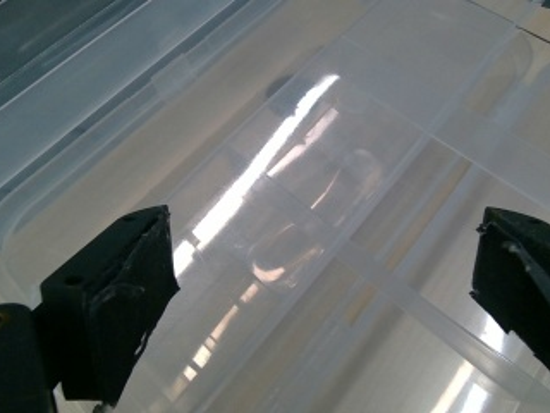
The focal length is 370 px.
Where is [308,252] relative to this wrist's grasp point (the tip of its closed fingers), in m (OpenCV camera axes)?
(0.011, 0.027, 0.167)

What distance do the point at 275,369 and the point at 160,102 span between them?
24.5 cm

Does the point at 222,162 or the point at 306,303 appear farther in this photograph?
the point at 222,162

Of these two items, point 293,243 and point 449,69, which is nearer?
point 293,243

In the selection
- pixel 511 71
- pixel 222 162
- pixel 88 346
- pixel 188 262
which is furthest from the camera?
pixel 511 71

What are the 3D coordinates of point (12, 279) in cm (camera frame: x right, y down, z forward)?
(-19.3, 5.4, 28.1)

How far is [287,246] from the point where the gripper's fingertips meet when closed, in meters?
0.171

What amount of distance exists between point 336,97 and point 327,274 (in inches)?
6.38

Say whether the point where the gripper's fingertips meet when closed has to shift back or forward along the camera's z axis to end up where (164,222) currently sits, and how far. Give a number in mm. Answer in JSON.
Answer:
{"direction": "back", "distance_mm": 20}

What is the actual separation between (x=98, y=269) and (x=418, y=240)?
254 mm

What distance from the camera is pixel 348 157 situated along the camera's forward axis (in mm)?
310

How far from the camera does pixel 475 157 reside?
1.002ft

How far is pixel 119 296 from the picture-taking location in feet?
0.235

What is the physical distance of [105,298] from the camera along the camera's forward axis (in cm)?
6.8

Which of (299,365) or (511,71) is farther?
(511,71)

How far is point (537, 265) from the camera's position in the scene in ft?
0.245

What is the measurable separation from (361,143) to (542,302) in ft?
0.835

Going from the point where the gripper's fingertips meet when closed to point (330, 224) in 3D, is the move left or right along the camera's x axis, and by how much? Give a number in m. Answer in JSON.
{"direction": "right", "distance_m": 0.029}

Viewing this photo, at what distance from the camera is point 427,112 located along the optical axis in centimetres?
32.5

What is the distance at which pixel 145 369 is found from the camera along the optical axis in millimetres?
253

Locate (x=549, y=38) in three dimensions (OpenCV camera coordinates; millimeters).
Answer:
(271, -166, 355)

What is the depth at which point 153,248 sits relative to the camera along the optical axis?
0.285 ft

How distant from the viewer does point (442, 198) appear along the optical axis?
292 mm

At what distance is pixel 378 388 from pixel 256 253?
0.124m

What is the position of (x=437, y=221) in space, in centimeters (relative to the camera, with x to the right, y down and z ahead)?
(12.7, 1.1, 28.5)

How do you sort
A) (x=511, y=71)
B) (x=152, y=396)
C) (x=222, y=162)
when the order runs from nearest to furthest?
(x=152, y=396), (x=222, y=162), (x=511, y=71)

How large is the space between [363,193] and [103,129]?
225 millimetres
